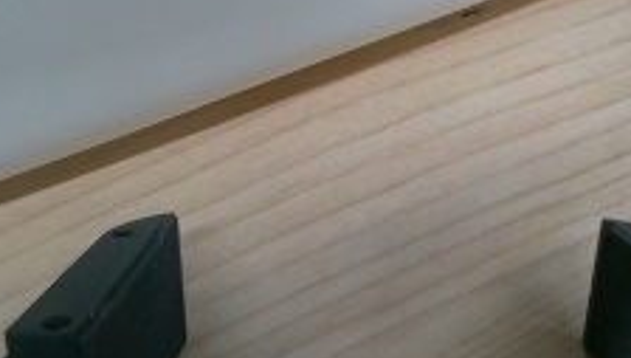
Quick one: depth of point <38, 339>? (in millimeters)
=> I'd estimate 64 millimeters.
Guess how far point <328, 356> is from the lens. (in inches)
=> It's about 4.0 inches away.
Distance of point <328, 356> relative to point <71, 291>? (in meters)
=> 0.046 meters
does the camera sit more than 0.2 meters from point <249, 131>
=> No
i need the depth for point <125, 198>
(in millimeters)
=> Depth: 120 millimeters.
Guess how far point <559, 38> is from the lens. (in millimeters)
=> Roughly 142 millimeters.
